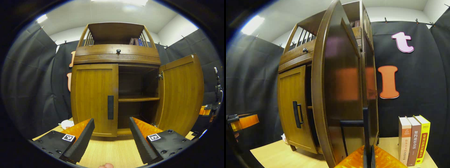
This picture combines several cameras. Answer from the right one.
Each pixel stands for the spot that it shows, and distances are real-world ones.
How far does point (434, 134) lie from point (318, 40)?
1.089 metres

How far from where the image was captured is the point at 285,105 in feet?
1.835

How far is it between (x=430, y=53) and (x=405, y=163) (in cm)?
108.2

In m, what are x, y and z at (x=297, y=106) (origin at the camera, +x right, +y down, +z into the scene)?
(-0.205, 0.112, 0.465)

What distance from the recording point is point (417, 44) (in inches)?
29.85

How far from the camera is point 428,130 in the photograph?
0.818ft

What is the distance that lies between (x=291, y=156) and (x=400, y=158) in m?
0.696

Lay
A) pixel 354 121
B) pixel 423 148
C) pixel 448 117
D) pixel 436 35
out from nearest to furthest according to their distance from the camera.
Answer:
pixel 354 121
pixel 423 148
pixel 448 117
pixel 436 35

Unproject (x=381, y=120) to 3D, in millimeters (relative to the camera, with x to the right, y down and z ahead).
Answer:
(375, 363, 785)

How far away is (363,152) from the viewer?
3.82 inches

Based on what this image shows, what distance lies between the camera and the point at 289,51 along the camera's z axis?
2.085ft

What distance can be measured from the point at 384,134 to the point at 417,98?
1.569 ft

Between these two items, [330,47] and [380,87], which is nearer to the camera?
[330,47]

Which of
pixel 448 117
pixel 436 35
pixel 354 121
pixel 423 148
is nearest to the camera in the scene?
pixel 354 121

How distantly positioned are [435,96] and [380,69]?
23.22 inches

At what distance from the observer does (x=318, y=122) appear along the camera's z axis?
90mm

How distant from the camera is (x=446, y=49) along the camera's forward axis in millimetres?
503

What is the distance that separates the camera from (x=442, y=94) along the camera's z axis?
540 mm

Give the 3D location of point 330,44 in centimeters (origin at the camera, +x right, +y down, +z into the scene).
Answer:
(-1.2, -5.2, 11.4)

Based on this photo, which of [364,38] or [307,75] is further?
[307,75]

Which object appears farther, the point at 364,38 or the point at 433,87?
the point at 433,87

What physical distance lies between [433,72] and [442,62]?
0.190 meters

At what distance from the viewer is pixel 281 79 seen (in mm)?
602
